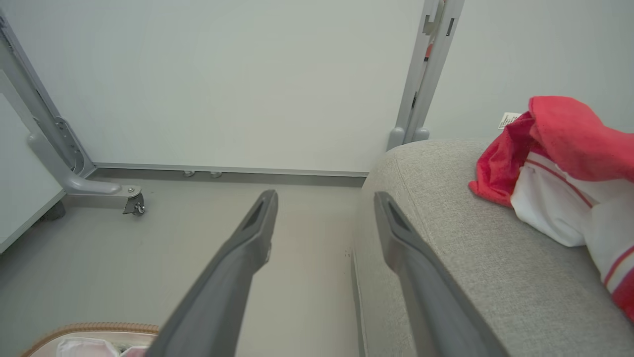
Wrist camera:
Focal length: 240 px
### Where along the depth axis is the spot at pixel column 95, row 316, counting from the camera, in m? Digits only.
0.520

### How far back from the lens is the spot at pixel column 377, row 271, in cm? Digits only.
33.6

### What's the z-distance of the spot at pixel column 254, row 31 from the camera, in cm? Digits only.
56.0

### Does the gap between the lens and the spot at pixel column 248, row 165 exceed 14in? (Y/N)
Y

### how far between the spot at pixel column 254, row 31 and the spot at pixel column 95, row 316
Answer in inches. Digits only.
29.1

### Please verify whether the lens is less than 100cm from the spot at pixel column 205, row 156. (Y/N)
Y

